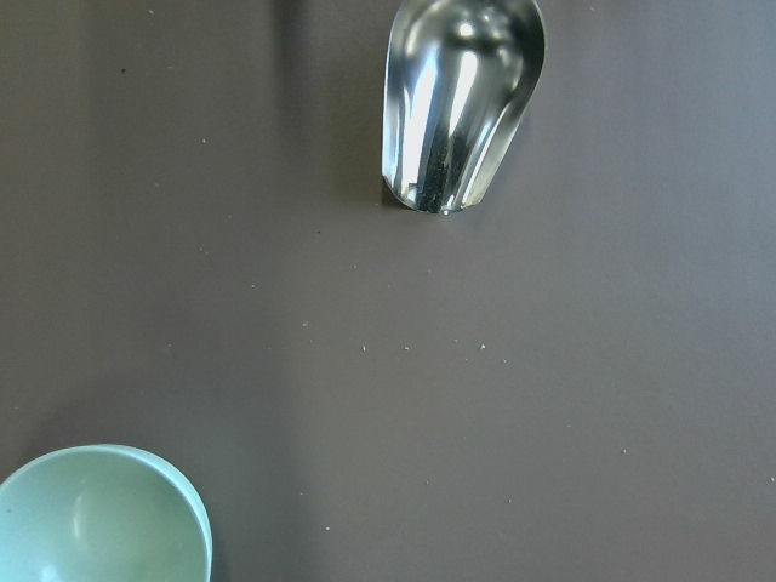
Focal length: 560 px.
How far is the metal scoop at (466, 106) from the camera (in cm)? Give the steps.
Physical size ≈ 9.1 cm
Opposite edges: (383, 104), (526, 108)
Size in pixels = √((526 − 383)² + (108 − 104)²) = 143 px
Depth = focal length × physical size ÷ size in pixels = 560 × 9.1 ÷ 143 = 35.6 cm
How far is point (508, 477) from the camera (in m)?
0.380
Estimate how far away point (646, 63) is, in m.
0.387
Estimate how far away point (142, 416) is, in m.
0.370
